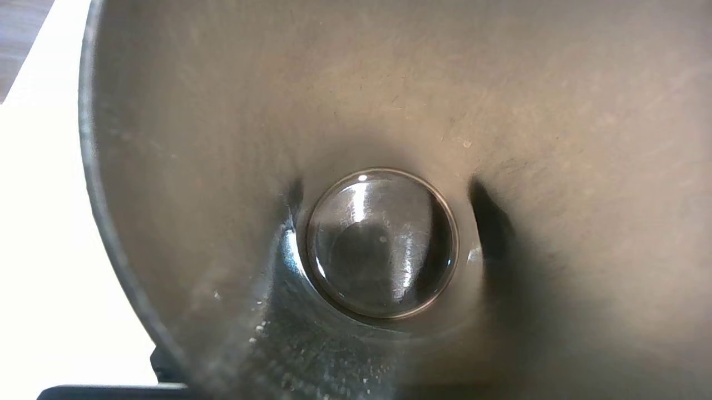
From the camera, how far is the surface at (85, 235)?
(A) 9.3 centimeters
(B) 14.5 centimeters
B

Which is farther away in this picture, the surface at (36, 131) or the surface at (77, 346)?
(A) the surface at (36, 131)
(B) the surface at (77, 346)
A

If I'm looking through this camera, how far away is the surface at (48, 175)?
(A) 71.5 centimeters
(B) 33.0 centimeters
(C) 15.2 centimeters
C

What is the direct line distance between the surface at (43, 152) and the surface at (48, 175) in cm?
1.1 centimeters

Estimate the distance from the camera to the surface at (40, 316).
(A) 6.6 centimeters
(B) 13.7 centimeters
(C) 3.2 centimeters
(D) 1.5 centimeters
B

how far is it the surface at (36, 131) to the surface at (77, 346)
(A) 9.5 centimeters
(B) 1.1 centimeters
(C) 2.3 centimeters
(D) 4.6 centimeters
A

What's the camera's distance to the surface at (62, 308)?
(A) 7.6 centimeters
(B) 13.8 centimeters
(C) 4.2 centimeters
B

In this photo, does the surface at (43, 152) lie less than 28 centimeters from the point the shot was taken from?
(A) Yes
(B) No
A

